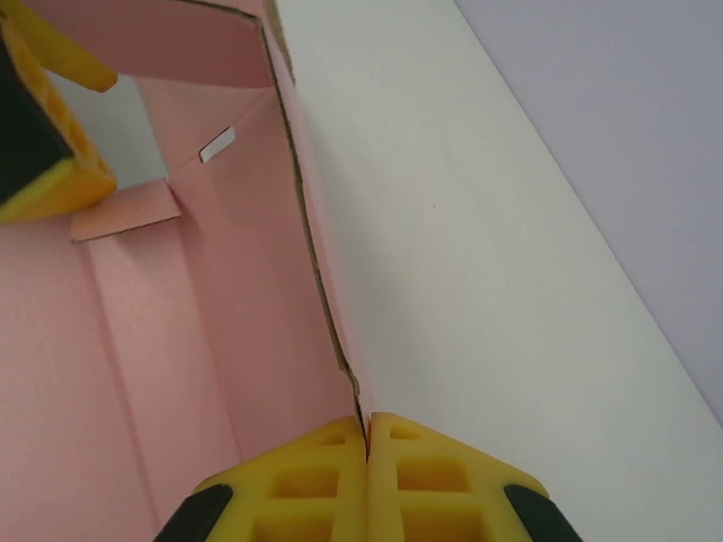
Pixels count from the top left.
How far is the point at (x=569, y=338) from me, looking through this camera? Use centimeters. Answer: 37.4
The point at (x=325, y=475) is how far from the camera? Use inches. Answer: 2.8
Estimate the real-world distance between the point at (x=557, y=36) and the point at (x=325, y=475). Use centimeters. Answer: 46.2
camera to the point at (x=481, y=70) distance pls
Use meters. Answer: 0.466
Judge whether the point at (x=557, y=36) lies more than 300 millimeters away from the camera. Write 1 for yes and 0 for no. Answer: 1
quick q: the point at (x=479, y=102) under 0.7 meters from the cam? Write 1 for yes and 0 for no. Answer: 1
